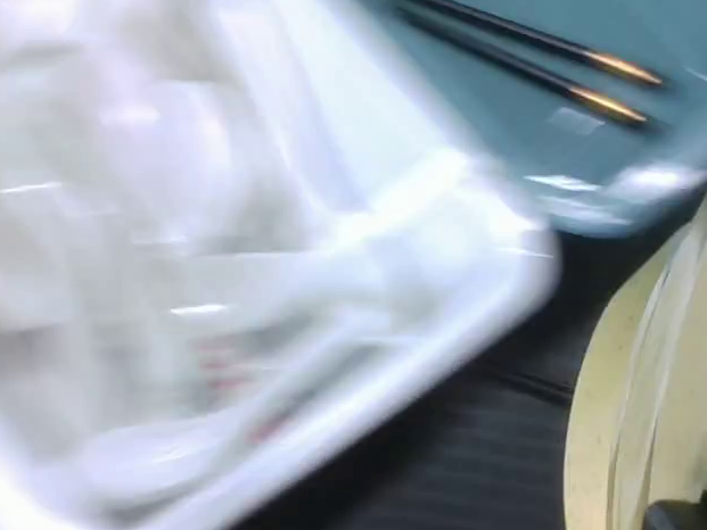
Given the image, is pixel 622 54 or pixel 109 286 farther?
pixel 622 54

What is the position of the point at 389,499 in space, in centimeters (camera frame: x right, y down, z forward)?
(1.7, 10.8, 46.6)

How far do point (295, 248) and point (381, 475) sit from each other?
113 millimetres

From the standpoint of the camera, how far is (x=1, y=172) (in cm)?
44.6

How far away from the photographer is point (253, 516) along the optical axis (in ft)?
1.478

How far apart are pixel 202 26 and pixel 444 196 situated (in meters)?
0.141

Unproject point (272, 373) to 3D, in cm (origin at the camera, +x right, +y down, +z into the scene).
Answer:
(-3.4, 4.6, 43.0)

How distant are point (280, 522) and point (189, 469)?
0.230 ft

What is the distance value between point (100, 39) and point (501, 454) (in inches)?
10.40

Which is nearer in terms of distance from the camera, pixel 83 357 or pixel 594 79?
pixel 83 357

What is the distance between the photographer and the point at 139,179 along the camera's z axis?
1.498 feet

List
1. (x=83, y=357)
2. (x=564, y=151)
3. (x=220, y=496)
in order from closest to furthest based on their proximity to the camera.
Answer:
(x=220, y=496) → (x=83, y=357) → (x=564, y=151)

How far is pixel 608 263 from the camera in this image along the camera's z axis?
20.84 inches

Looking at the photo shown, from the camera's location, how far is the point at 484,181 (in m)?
0.402

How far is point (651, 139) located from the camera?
53.4cm

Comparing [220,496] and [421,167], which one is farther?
[421,167]

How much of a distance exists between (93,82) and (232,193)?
78 millimetres

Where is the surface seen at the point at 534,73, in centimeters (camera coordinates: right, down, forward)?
(9.5, -10.0, 54.4)

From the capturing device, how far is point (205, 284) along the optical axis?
447mm

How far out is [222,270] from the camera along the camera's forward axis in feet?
1.478

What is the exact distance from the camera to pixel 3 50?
1.549 feet

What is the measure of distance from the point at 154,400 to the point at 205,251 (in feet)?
0.239

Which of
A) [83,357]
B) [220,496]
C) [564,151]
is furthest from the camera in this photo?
[564,151]
